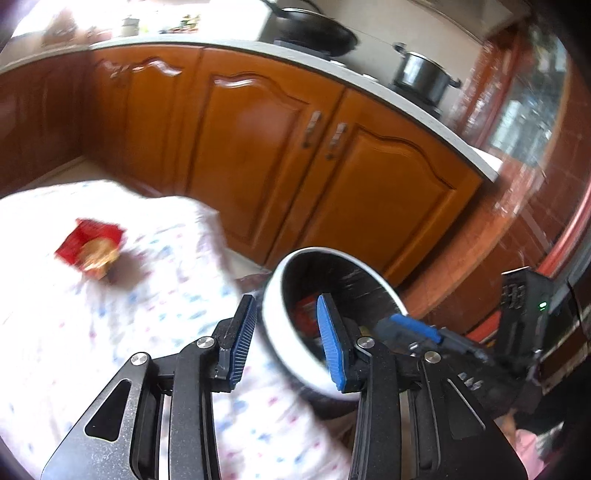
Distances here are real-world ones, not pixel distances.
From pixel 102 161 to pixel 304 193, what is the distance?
1087mm

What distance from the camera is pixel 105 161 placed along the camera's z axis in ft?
2.831

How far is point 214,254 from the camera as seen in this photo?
0.885 ft

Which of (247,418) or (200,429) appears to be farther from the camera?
(247,418)

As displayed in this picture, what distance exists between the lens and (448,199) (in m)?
0.505

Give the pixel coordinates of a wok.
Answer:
[314,33]

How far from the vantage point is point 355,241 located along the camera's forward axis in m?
0.683

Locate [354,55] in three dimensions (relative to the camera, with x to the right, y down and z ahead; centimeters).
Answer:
(32.9, -88.3, 76.4)

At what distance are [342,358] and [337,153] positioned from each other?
56.9 cm

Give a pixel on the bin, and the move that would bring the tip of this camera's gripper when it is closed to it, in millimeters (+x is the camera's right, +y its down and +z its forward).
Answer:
[332,254], offset (68, -18, 184)

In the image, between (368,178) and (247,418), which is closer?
(247,418)

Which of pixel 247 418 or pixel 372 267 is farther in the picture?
pixel 372 267

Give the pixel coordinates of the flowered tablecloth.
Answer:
(74, 350)

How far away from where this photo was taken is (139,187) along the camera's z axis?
0.873m

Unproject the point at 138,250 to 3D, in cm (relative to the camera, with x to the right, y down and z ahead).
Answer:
(-16.8, 0.9, 22.4)

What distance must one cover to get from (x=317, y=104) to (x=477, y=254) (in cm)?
58.4

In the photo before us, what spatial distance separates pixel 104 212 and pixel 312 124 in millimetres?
503

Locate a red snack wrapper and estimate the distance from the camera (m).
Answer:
(90, 251), 0.170 m

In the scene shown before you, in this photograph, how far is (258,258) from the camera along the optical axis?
85.0cm

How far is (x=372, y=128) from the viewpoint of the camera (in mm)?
489

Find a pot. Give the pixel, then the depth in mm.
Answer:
(421,74), 493 mm

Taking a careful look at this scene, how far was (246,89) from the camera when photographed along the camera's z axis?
525mm
